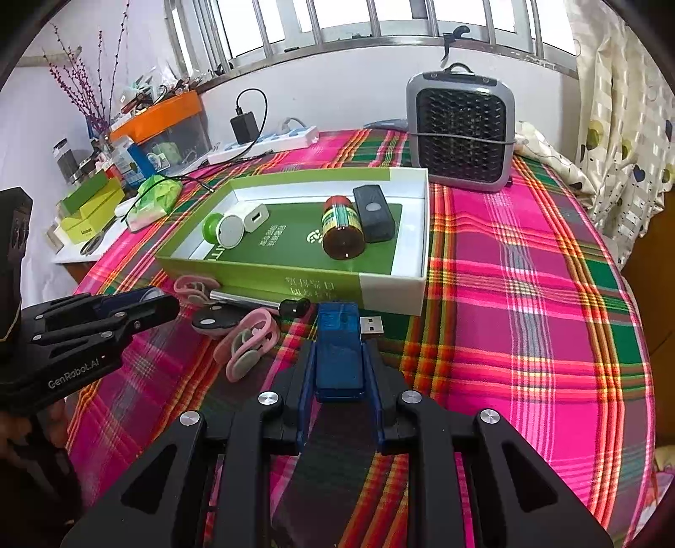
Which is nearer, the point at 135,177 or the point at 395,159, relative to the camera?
the point at 395,159

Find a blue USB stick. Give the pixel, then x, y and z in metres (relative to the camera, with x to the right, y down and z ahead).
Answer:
(339, 350), at (0.002, 0.031, 0.116)

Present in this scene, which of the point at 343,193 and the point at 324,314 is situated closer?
the point at 324,314

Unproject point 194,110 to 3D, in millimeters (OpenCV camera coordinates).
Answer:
(-397, -485, 530)

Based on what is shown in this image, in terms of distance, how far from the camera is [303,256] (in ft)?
0.710

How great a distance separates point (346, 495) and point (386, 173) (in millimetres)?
259

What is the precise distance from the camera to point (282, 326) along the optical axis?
17.3cm

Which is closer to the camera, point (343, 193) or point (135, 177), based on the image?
point (343, 193)

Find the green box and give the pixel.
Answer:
[270, 290]

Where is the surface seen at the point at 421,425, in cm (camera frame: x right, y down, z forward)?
(2.5, 4.1, 6.4)

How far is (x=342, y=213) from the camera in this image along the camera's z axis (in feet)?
0.638

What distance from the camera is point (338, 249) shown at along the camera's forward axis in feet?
0.642

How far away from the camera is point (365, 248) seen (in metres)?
0.208

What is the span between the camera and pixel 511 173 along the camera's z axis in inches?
10.87

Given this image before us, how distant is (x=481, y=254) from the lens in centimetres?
18.4

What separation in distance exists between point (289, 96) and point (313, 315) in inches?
24.81

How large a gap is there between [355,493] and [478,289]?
149 millimetres

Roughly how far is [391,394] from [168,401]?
159 millimetres

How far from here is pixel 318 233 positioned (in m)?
0.234
